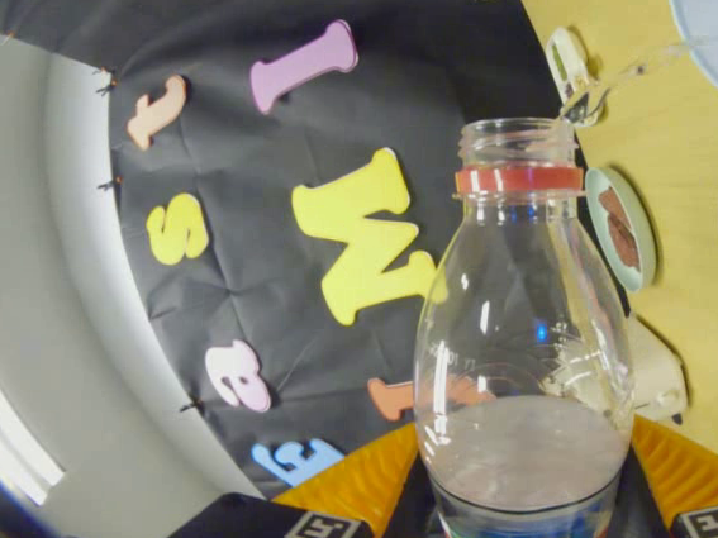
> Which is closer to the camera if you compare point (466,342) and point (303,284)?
point (466,342)
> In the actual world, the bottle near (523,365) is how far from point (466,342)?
1.4 cm
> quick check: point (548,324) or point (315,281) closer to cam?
point (548,324)
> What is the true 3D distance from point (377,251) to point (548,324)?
79.7 cm
